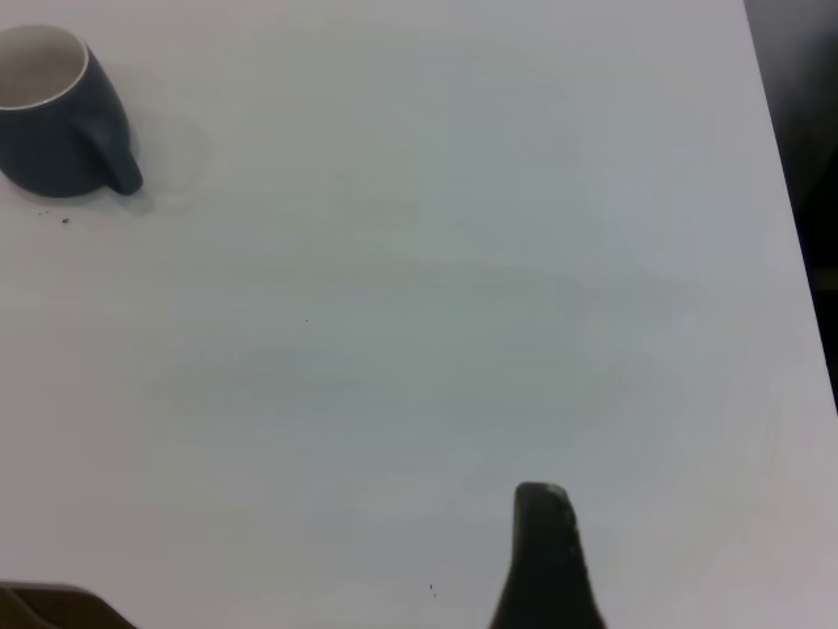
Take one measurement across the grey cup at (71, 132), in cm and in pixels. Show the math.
Physical size ≈ 11.1 cm
Opposite edges: (71, 33), (71, 197)
Size in the image = 197 - 33 = 164 px
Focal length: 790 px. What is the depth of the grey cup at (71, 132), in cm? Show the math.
Depth = focal length × physical size / size in the image = 790 × 11.1 / 164 = 53.5 cm
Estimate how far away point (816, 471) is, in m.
0.484
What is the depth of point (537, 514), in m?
0.113
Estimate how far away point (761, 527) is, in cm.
46.7
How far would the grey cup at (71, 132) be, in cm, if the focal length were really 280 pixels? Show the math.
Depth = focal length × physical size / size in the image = 280 × 11.1 / 164 = 19.0 cm
